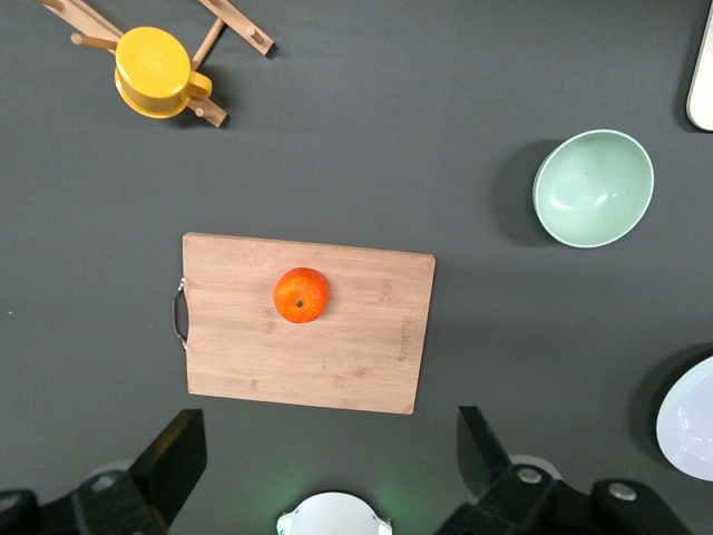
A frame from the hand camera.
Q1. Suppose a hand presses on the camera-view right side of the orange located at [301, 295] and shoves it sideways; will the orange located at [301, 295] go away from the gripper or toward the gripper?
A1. away from the gripper

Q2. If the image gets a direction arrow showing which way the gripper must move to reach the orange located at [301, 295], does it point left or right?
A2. left

